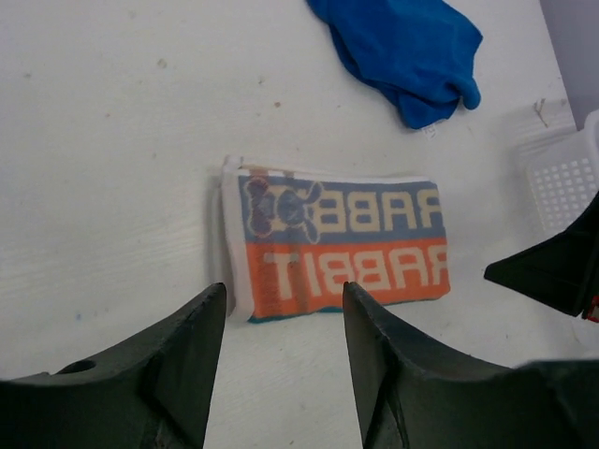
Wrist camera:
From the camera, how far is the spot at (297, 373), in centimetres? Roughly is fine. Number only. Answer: 33
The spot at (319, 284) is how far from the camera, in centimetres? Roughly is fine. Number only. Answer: 32
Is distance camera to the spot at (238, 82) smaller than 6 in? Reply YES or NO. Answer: NO.
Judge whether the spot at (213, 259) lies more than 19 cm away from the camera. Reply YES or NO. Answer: YES.
